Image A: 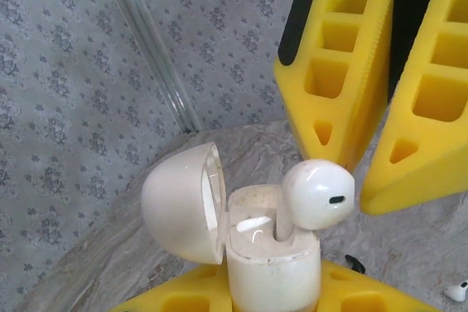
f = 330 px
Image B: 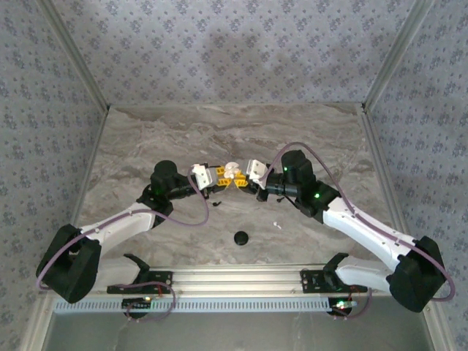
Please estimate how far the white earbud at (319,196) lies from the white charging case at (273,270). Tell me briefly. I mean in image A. Looks like 1.7 centimetres.
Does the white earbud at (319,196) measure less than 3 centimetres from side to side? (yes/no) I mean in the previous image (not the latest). yes
